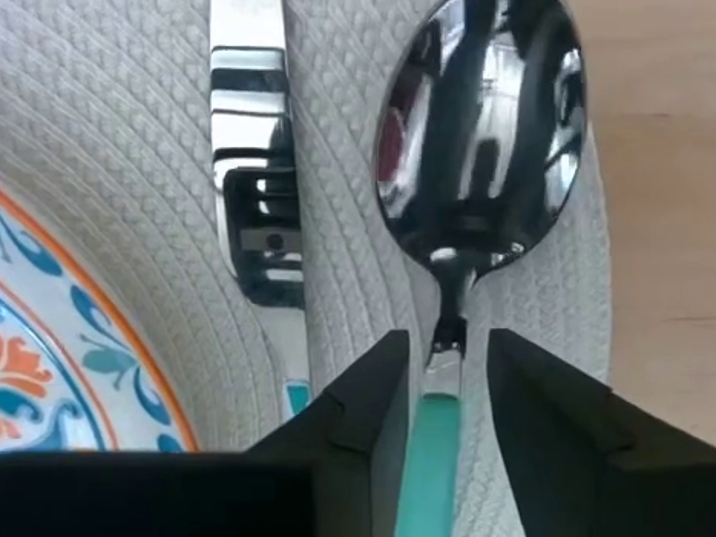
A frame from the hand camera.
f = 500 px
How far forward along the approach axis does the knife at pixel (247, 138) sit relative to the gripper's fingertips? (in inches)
0.2 in
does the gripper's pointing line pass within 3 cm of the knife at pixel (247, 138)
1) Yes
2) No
2
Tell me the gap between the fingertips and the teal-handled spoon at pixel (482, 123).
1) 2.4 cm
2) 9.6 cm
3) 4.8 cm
3
